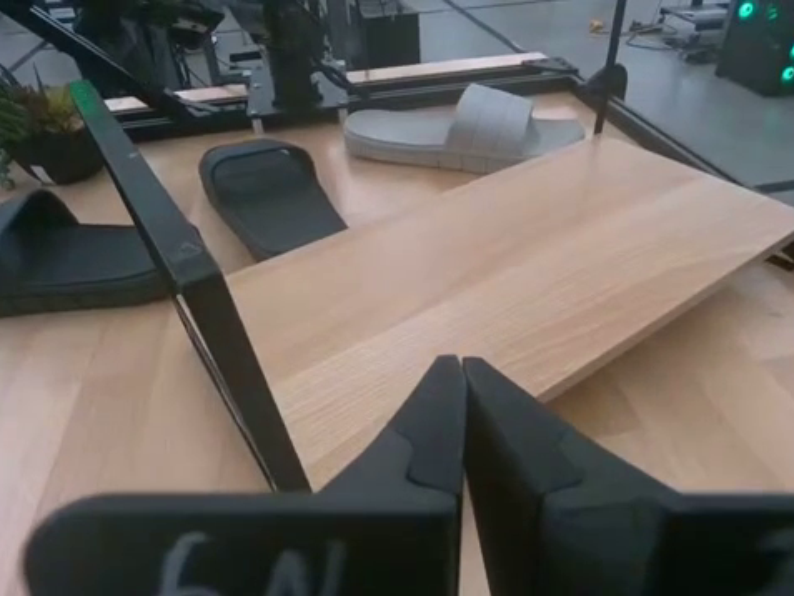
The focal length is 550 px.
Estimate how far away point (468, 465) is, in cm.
9.2
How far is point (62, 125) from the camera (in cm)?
54.1
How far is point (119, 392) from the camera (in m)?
0.34
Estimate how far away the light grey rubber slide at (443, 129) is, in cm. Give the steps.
Actual span ≈ 25.4 cm
Edges: (343, 129), (583, 129)
Span in the image = 583 − 343 = 240 px
Distance from the camera = focal length × actual span / span in the image = 550 × 25.4 / 240 = 58.2 cm
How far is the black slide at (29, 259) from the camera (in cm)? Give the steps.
Actual span ≈ 9.1 cm
Edges: (23, 196), (34, 312)
Span in the image = √((34 − 23)² + (312 − 196)²) = 117 px
Distance from the camera = focal length × actual span / span in the image = 550 × 9.1 / 117 = 42.8 cm
